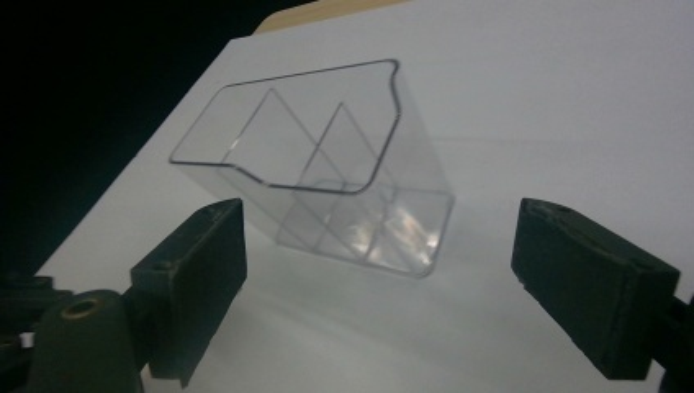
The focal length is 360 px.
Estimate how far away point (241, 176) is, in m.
0.170
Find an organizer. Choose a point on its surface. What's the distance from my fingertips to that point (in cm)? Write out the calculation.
Where the fingertips would meet: at (374, 216), depth ≈ 11.2 cm
Organizer: at (319, 198), depth ≈ 15.7 cm
Ahead = object depth - fingertip depth = 15.7 - 11.2 = 4.5 cm
Right of the fingertips ≈ -2.0 cm
Down from the fingertips ≈ -0.5 cm
Distance = √(ahead² + right² + down²) = √(4.5² + (-2.0)² + (-0.5)²) = 4.9 cm
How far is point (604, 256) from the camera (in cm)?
6.4
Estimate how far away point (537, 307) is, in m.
0.166
